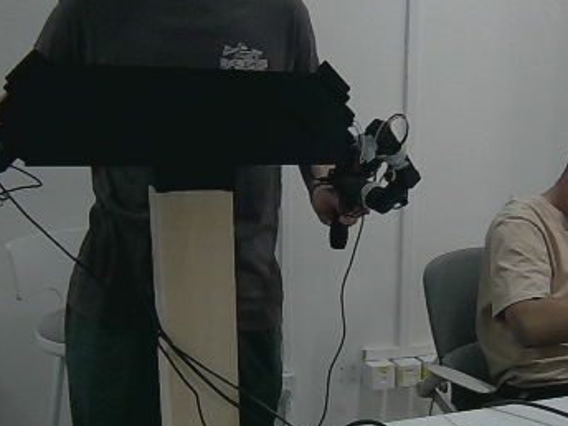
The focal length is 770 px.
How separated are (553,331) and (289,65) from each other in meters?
0.75

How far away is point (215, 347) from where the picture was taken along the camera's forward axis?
3.188 feet

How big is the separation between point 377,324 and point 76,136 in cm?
153.3

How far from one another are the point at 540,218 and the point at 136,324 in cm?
87.8

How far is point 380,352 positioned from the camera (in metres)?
2.29

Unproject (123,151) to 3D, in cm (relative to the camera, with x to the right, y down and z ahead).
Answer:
(-18.4, -7.0, 90.7)

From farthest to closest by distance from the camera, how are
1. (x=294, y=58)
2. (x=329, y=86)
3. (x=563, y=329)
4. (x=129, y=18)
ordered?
(x=563, y=329) > (x=294, y=58) > (x=129, y=18) > (x=329, y=86)

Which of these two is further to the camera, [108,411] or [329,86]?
[108,411]

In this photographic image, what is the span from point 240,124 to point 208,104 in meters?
0.04

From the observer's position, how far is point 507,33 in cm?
221.3

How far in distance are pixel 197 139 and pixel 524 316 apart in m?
0.89

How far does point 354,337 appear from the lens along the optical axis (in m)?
2.27

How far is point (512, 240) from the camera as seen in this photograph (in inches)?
62.37

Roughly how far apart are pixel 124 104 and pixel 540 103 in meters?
1.68

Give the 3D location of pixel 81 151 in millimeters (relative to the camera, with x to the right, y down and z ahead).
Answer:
(-230, -70, 903)

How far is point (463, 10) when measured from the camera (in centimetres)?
216.8

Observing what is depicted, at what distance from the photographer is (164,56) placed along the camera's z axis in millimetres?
1149

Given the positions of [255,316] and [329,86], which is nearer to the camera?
[329,86]

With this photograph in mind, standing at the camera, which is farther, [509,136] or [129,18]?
[509,136]

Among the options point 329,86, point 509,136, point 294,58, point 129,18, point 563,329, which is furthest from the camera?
point 509,136

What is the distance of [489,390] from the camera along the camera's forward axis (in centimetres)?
156.9

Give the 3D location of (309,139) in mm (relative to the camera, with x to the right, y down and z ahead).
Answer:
(32, -89, 946)

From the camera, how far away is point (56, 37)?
116.6cm
